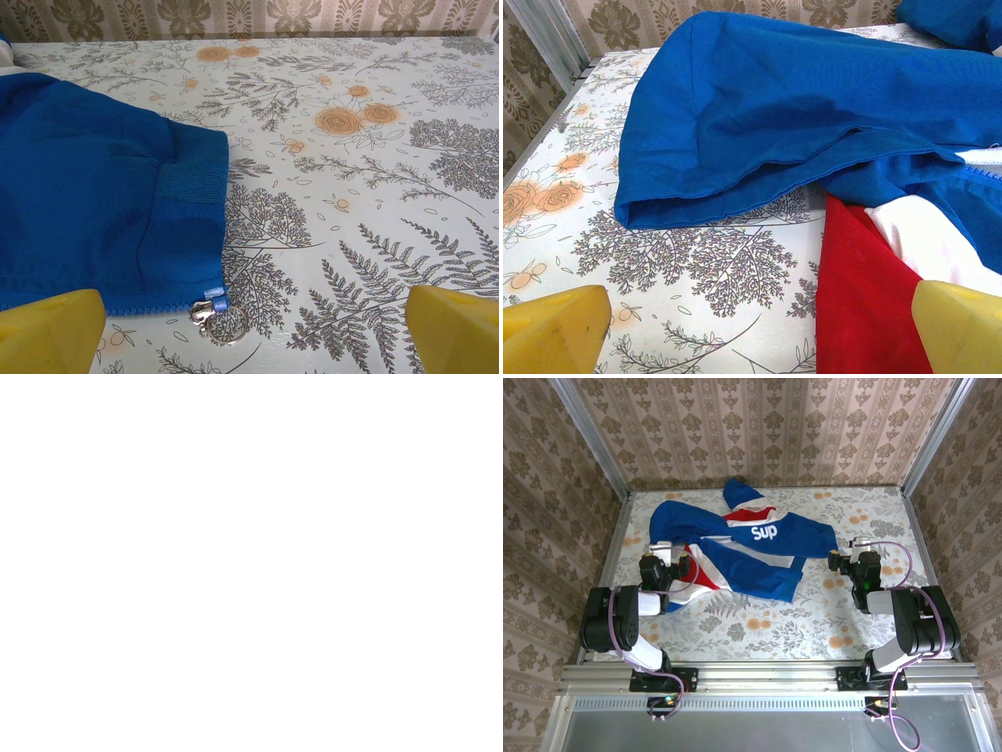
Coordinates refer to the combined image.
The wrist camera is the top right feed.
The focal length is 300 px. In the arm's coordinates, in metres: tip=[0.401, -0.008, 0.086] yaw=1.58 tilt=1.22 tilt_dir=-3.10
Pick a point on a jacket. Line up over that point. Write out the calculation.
Jacket: at (768, 102)
Spot straight below the gripper: (775, 359)
Error right in the picture ≈ 0.005 m (measured in the arm's xy plane; from this camera angle, the point appears left of the landing spot)
Error up in the picture ≈ 0.153 m
Picture right, in the arm's axes = (cos(yaw), sin(yaw)) = (cos(1.58), sin(1.58)) = (-0.009, 1.000)
Picture up, in the arm's axes = (-sin(yaw), cos(yaw)) = (-1.000, -0.009)
Move = error right × picture right + error up × picture up = 0.005 × (-0.009, 1.000) + 0.153 × (-1.000, -0.009) = (-0.153, 0.004) m
Target = tip + move = (0.401, -0.008) + (-0.153, 0.004) = (0.248, -0.004) m
Distance to move = √((-0.153)² + 0.004²) = 0.153 m
Lined up before the move (within 0.02 m)? 0.153 ≥ 0.02, so no
